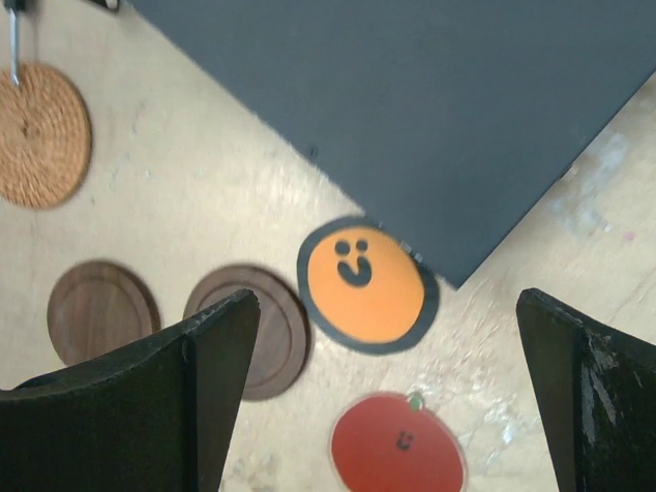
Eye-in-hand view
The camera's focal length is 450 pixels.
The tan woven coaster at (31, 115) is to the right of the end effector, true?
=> no
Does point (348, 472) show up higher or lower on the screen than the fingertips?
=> lower
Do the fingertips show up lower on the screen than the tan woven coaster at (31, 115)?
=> yes
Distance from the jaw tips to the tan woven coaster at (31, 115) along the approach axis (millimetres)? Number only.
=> 186
